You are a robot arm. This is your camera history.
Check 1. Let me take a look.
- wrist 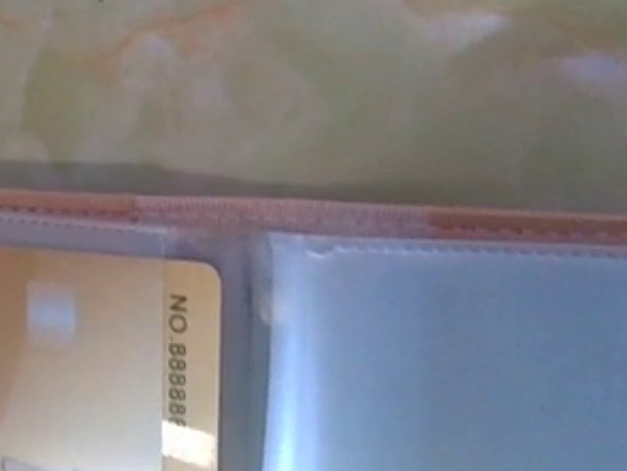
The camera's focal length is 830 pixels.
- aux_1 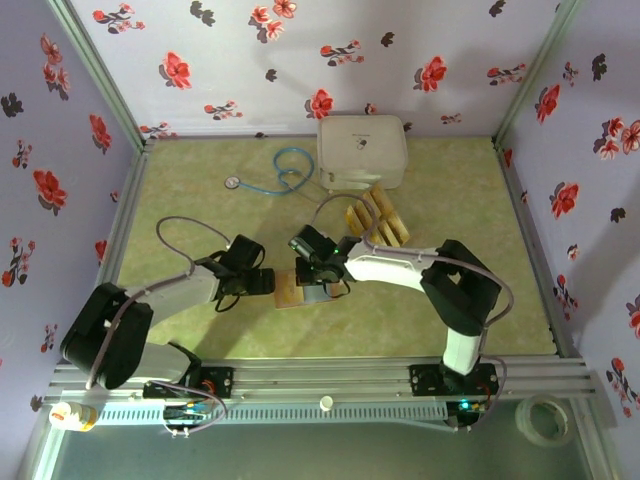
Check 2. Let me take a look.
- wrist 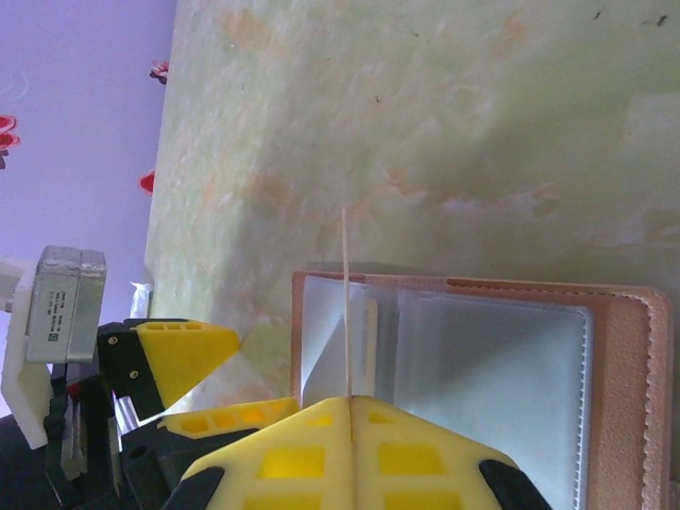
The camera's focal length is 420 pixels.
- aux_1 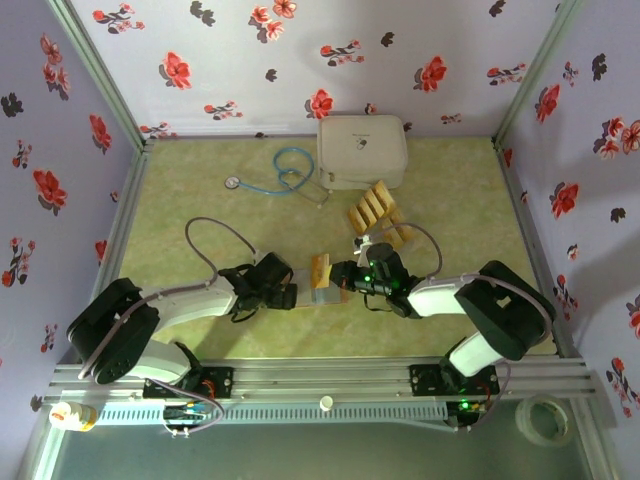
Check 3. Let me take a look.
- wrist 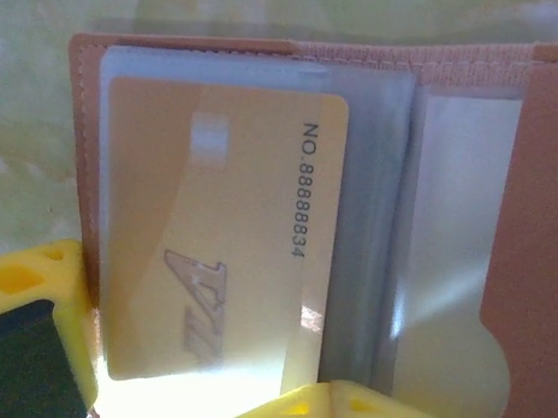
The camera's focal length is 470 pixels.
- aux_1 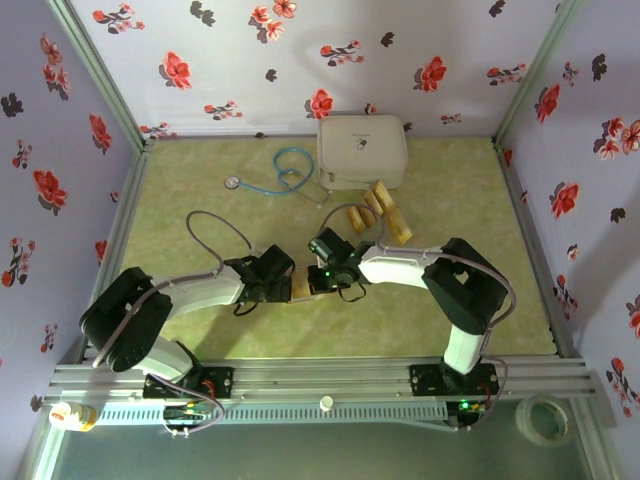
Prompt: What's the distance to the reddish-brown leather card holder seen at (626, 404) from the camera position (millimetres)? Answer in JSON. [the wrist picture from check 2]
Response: {"value_mm": 96}

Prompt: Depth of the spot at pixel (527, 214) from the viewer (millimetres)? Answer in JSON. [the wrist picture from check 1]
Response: {"value_mm": 118}

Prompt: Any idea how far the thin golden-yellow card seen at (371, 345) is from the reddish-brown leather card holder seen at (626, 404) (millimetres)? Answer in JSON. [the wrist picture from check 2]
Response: {"value_mm": 88}

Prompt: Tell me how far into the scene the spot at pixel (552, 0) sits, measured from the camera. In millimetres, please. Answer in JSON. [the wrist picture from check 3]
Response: {"value_mm": 71}

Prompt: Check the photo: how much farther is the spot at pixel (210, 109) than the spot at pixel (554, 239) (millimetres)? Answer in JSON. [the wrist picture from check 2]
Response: {"value_mm": 278}

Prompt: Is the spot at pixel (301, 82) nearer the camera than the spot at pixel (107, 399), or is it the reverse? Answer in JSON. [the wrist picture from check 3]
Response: {"value": "spot at pixel (301, 82)"}

